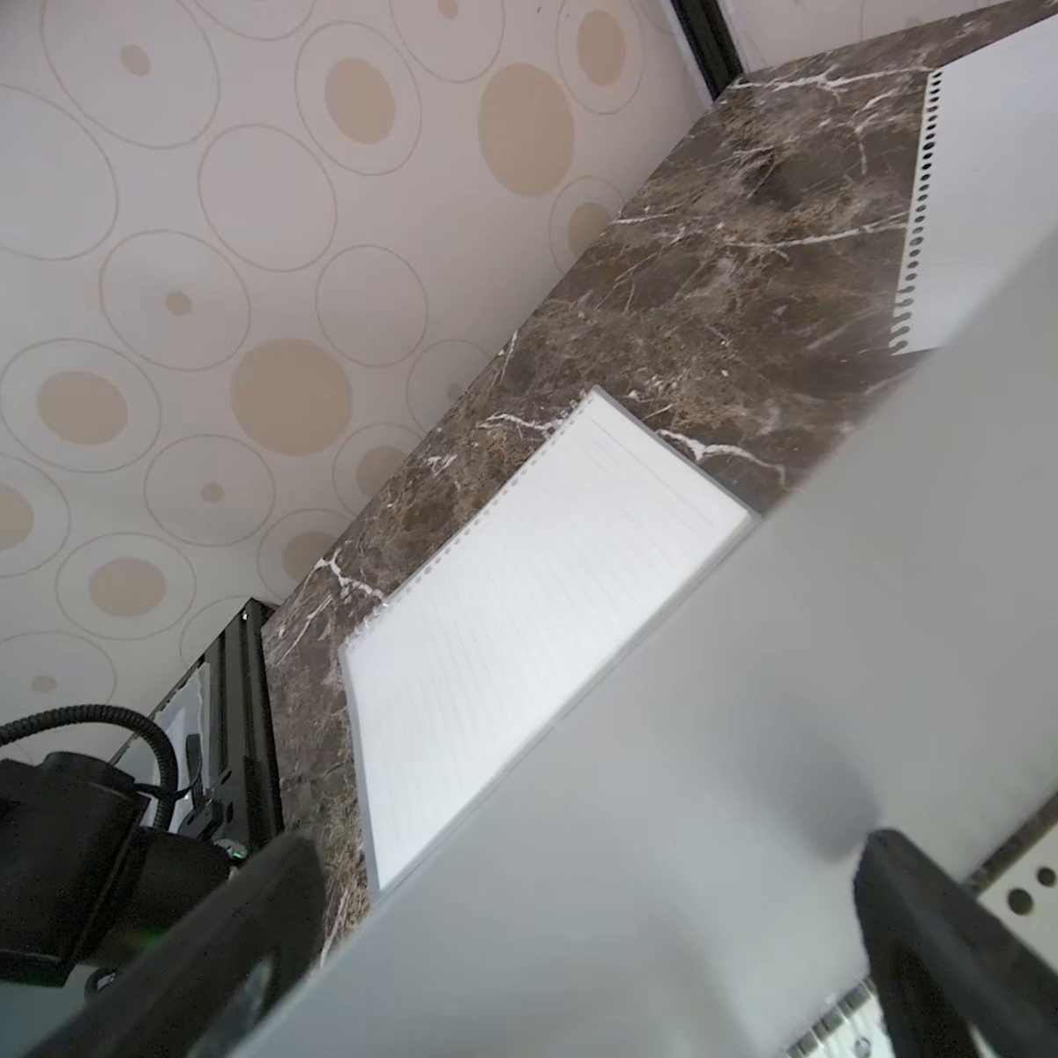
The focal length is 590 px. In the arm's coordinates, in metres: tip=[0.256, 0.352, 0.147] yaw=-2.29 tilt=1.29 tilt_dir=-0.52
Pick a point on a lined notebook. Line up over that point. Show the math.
Lined notebook: at (606, 523)
Where the gripper would land: (831, 981)
Offset right in the image ≈ -0.075 m
Offset up in the image ≈ 0.211 m
Image right, in the arm's axes = (cos(yaw), sin(yaw)) = (cos(-2.29), sin(-2.29)) = (-0.659, -0.752)
Image up, in the arm's axes = (-sin(yaw), cos(yaw)) = (0.752, -0.659)
Move = offset right * image right + offset up * image up = -0.075 * (-0.659, -0.752) + 0.211 * (0.752, -0.659) = (0.208, -0.083) m
Goal = tip + move = (0.256, 0.352) + (0.208, -0.083) = (0.464, 0.269) m
Distance to move = sqrt(0.208^2 + (-0.083)^2) = 0.224 m
Lined up to begin with (within 0.02 m)? 0.224 >= 0.02, so no
